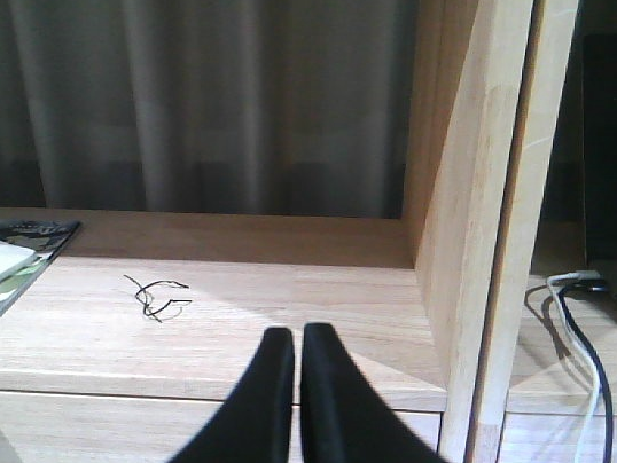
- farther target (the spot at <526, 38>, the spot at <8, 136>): the spot at <8, 136>
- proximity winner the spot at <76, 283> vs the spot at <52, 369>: the spot at <52, 369>
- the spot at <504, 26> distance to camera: 12 in
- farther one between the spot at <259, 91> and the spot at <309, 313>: the spot at <259, 91>
